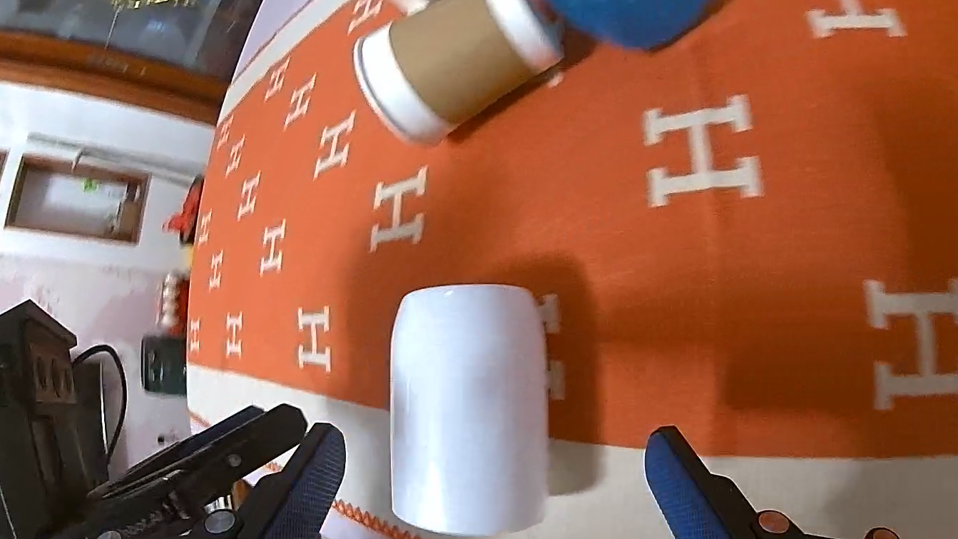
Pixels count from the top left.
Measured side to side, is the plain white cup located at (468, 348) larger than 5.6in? No
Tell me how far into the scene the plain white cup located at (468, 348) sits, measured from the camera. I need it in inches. 6
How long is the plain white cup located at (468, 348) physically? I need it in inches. 4
